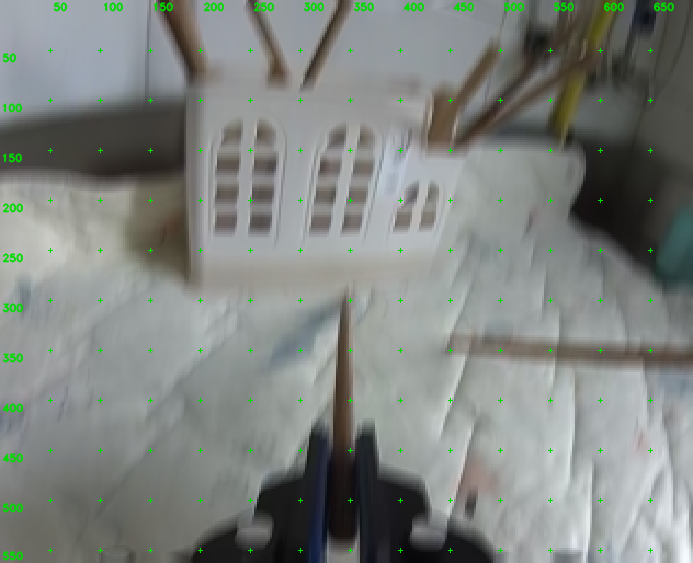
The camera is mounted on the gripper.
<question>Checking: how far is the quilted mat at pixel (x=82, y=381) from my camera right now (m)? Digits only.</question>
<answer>0.215</answer>
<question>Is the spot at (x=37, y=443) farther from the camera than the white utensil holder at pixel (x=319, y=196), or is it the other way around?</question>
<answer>white utensil holder at pixel (x=319, y=196)</answer>
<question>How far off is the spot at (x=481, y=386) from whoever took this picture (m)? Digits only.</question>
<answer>0.262</answer>
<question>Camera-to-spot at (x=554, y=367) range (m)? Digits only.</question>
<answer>0.286</answer>
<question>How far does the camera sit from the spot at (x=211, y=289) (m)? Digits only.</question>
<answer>0.302</answer>
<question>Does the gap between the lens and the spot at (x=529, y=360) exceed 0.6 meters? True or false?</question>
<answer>False</answer>
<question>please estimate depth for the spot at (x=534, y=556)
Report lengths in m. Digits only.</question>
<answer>0.168</answer>
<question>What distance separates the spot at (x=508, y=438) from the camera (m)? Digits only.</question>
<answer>0.228</answer>
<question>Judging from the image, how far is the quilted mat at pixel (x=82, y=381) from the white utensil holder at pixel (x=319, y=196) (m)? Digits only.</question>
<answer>0.179</answer>
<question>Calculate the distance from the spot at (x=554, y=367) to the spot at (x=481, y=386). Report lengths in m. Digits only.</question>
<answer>0.066</answer>
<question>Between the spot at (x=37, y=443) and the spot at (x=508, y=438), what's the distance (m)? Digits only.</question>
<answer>0.247</answer>
